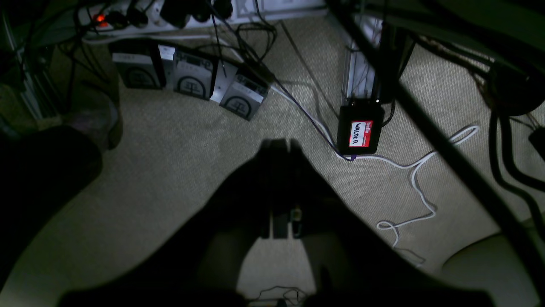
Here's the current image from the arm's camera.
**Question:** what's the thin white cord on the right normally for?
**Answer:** Carrying power or data

**Question:** What's the camera depth reading for the black box @ 359,130? Give it in inches.
**Answer:** 23.3 inches

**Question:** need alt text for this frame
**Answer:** Dim view of a carpeted floor with tangled cables and small black boxes around a dark gripper.

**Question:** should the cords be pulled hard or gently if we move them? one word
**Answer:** Gently

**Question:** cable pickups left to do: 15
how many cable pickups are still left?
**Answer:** There are 15 cable pickups left.

